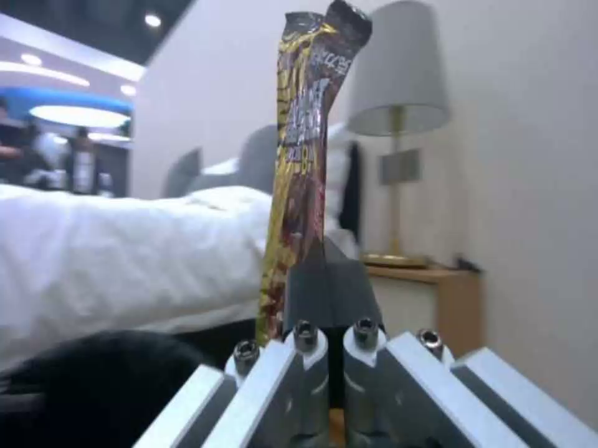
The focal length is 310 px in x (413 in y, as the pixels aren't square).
true distance the surface at 567,198 to the surface at 527,162 (cm) ... 12.3
true distance the surface at 253,54 to the surface at 180,280 (cm) ... 163.6
true distance the surface at 361,165 to the surface at 531,269 (cm) ... 66.0
closest to lens, the surface at 527,162 or the surface at 253,54 ... surface at 527,162
